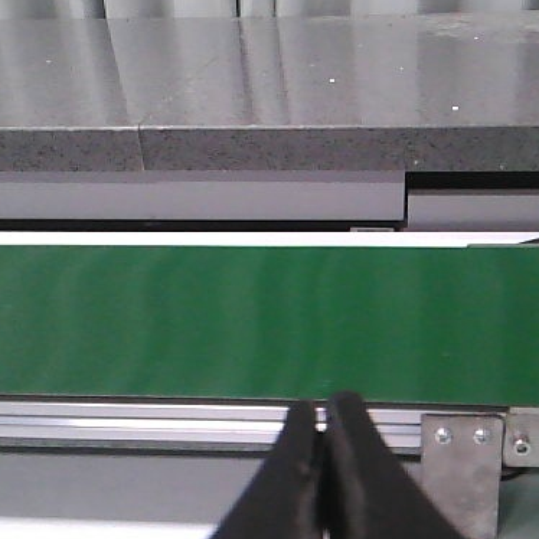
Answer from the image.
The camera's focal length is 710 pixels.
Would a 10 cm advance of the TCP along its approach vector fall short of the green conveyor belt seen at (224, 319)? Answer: Yep.
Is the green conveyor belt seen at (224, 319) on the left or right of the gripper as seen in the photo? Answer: left
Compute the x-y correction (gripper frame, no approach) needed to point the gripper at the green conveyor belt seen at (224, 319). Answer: Left: 5.3 cm and down: 8.6 cm.
